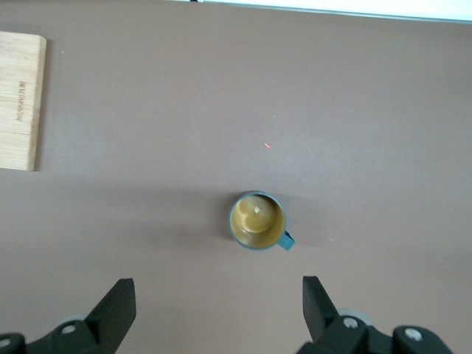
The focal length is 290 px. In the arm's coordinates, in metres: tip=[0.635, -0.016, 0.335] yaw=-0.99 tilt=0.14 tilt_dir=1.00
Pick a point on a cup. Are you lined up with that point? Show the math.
Cup: at (256, 219)
Spot straight below the gripper: (240, 214)
Error right in the image: about 0.026 m
Error up in the image: about -0.009 m
Image right, in the arm's axes = (cos(yaw), sin(yaw)) = (cos(-0.99), sin(-0.99)) = (0.549, -0.836)
Image up, in the arm's axes = (-sin(yaw), cos(yaw)) = (0.836, 0.549)
Move = error right * image right + error up * image up = 0.026 * (0.549, -0.836) + (-0.009) * (0.836, 0.549) = (0.007, -0.027) m
Target = tip + move = (0.635, -0.016) + (0.007, -0.027) = (0.642, -0.043) m
Distance to move = sqrt(0.007^2 + (-0.027)^2) = 0.028 m
Lined up (within 0.02 m)? 0.028 >= 0.02, so no
